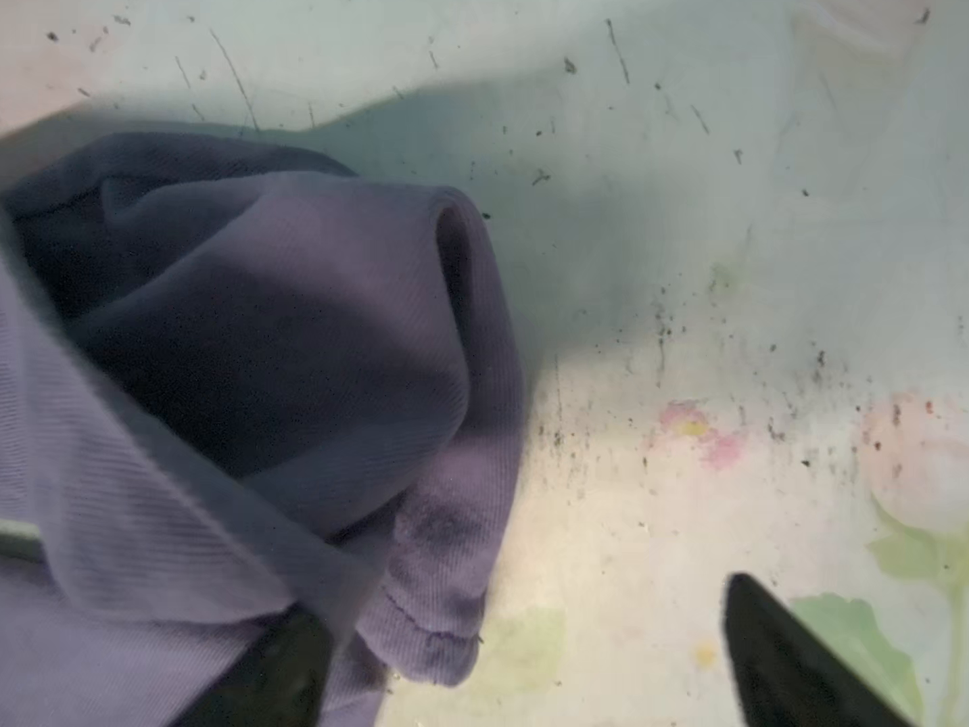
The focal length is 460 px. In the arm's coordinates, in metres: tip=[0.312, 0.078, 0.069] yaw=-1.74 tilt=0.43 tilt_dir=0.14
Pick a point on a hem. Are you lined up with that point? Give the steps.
Hem: at (427, 617)
Spot straight below the gripper: (541, 486)
Error right in the picture ~ -0.037 m
Error up in the picture ~ -0.041 m
Picture right, in the arm's axes = (cos(yaw), sin(yaw)) = (cos(-1.74), sin(-1.74)) = (-0.168, -0.986)
Picture up, in the arm's axes = (-sin(yaw), cos(yaw)) = (0.986, -0.168)
Move = error right * picture right + error up * picture up = -0.037 * (-0.168, -0.986) + (-0.041) * (0.986, -0.168) = (-0.034, 0.043) m
Target = tip + move = (0.312, 0.078) + (-0.034, 0.043) = (0.278, 0.121) m
Distance to move = sqrt((-0.034)**2 + 0.043**2) = 0.055 m
Lined up (within 0.02 m)? 0.055 >= 0.02, so no
